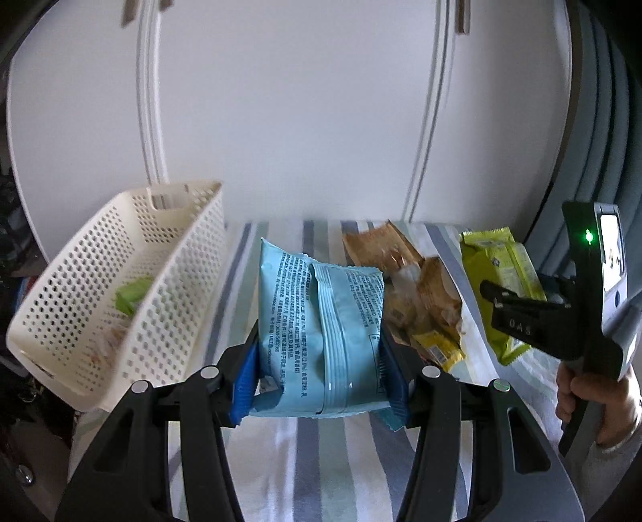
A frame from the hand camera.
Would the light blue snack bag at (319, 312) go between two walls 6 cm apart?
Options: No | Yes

Yes

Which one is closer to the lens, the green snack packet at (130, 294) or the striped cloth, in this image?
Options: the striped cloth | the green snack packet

the striped cloth

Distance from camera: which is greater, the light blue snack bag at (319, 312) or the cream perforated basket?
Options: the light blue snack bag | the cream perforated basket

the cream perforated basket

